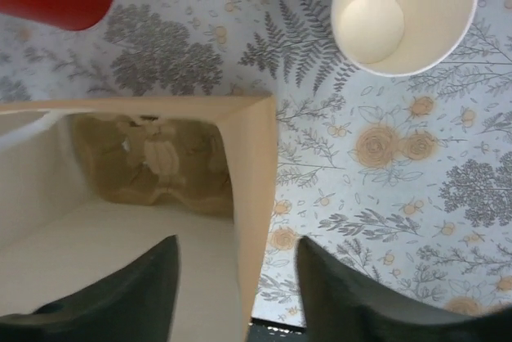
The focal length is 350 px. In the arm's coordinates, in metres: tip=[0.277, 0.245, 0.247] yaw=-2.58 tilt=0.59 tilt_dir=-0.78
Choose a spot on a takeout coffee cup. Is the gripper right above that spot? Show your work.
Takeout coffee cup: pixel (392, 49)
Spot straight below the gripper: (272, 154)
Error right in the image ≈ 0.110 m
Error up in the image ≈ 0.098 m
Image right, in the arm's axes = (cos(yaw), sin(yaw)) = (cos(-2.58), sin(-2.58)) = (-0.846, -0.533)
Image up, in the arm's axes = (-sin(yaw), cos(yaw)) = (0.533, -0.846)
Move = error right * image right + error up * image up = 0.110 * (-0.846, -0.533) + 0.098 * (0.533, -0.846) = (-0.041, -0.142) m
Target = tip + move = (0.277, 0.245) + (-0.041, -0.142) = (0.236, 0.103) m
Length of the move = sqrt((-0.041)^2 + (-0.142)^2) = 0.148 m
Lined up (within 0.02 m)? 0.148 >= 0.02, so no
